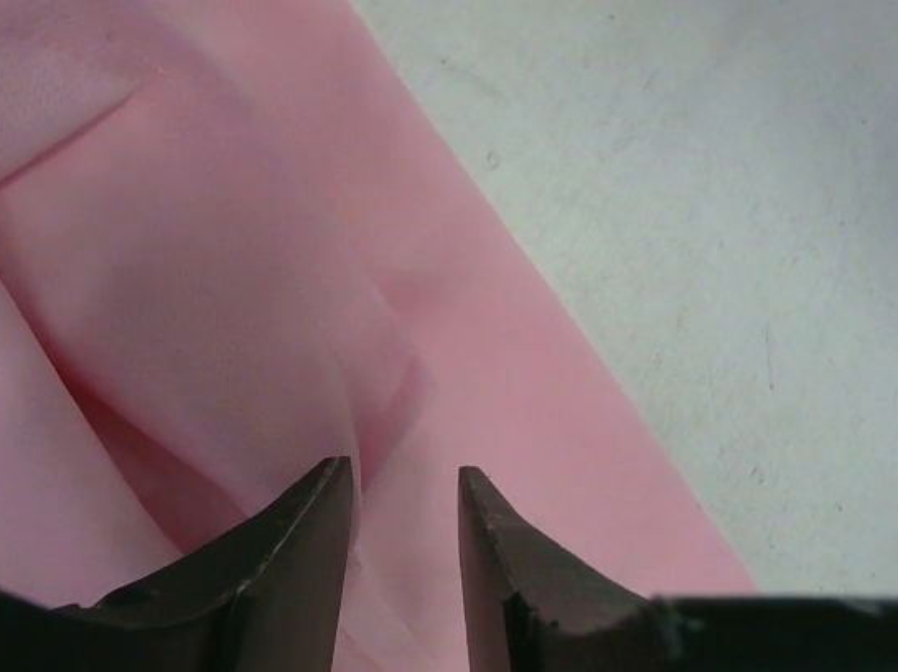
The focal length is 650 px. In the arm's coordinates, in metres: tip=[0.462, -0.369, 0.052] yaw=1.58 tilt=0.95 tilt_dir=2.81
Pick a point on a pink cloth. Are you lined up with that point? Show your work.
Pink cloth: pixel (201, 262)
Spot straight below the gripper: (367, 466)
Error right in the picture ≈ -0.043 m
Error up in the picture ≈ 0.049 m
Picture right, in the arm's axes = (cos(yaw), sin(yaw)) = (cos(1.58), sin(1.58)) = (-0.009, 1.000)
Picture up, in the arm's axes = (-sin(yaw), cos(yaw)) = (-1.000, -0.009)
Move = error right × picture right + error up × picture up = -0.043 × (-0.009, 1.000) + 0.049 × (-1.000, -0.009) = (-0.049, -0.043) m
Goal = tip + move = (0.462, -0.369) + (-0.049, -0.043) = (0.413, -0.412) m
Distance to move = √((-0.049)² + (-0.043)²) = 0.065 m
Lined up (within 0.02 m)? 0.065 ≥ 0.02, so no
